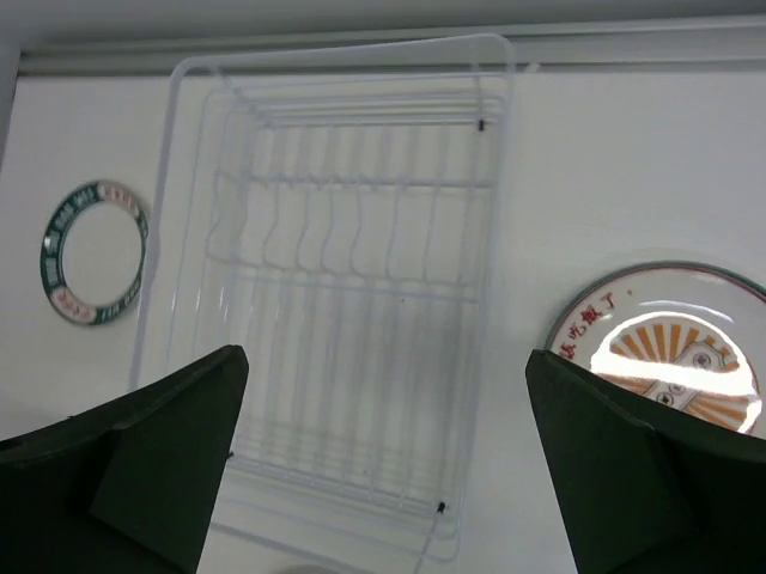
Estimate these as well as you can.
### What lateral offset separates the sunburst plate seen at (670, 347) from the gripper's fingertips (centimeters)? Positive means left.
-23.4

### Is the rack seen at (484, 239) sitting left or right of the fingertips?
right

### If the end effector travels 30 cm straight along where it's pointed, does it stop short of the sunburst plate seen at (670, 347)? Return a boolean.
False

